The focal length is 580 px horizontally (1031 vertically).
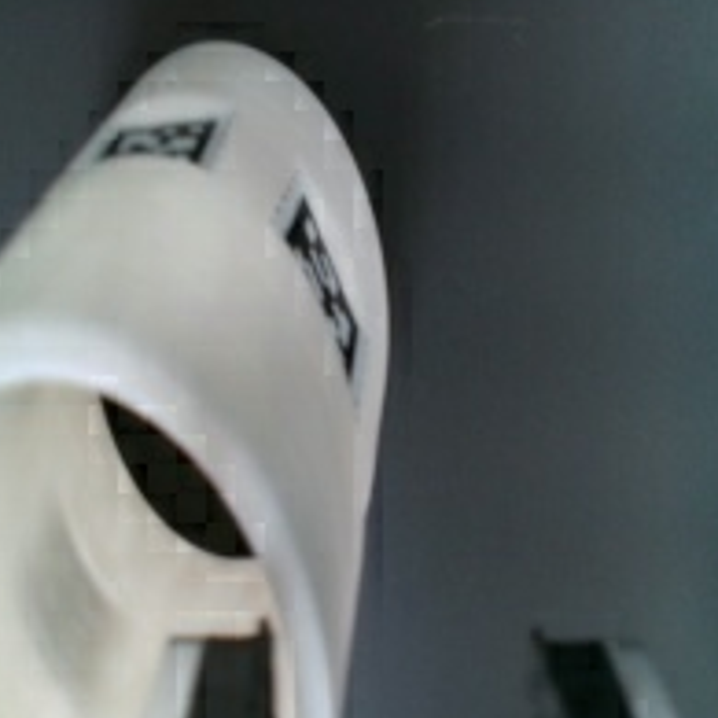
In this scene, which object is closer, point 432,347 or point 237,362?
point 237,362

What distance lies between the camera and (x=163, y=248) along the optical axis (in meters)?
0.09

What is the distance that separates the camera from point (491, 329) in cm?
17.0

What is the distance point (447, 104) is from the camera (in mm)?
160

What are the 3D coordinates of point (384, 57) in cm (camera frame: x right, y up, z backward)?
(0.7, 4.6, -15.8)

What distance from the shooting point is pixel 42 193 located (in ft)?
0.53

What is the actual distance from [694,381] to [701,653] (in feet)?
0.18

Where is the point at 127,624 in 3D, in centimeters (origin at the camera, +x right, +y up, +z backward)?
(-5.7, -3.7, -14.3)

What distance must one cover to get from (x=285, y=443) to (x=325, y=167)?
0.07 meters

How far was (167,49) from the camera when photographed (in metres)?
0.16

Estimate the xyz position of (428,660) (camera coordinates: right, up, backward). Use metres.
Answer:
(0.023, -0.055, -0.189)

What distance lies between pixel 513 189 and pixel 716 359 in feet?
0.22

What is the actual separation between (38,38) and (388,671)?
0.15m

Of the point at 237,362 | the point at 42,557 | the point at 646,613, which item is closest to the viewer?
the point at 237,362

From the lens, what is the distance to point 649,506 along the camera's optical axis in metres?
0.18

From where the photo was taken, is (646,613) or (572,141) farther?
(646,613)

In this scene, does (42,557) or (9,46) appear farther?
(9,46)

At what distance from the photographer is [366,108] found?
16.0 cm

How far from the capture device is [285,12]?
0.510 feet

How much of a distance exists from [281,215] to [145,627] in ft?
0.25

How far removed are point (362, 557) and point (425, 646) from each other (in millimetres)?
27

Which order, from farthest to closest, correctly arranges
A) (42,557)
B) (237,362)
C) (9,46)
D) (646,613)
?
(646,613) → (9,46) → (42,557) → (237,362)

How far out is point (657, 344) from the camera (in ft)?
0.56
